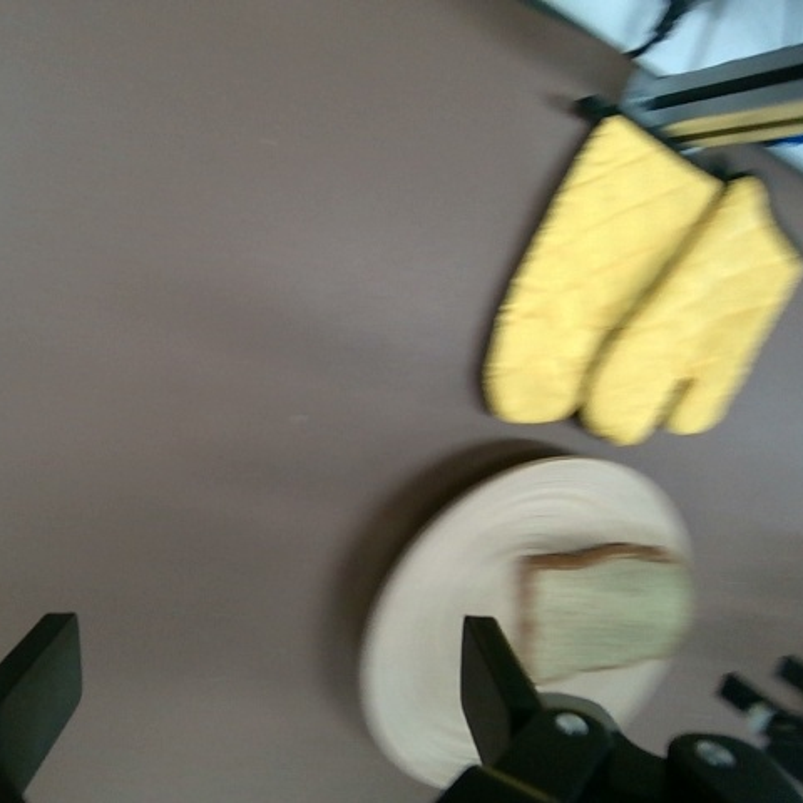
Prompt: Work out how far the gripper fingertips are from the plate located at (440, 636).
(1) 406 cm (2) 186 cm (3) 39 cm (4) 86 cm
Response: (3) 39 cm

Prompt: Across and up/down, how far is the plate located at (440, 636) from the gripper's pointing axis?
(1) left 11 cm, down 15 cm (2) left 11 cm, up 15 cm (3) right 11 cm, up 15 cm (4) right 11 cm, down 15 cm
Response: (4) right 11 cm, down 15 cm

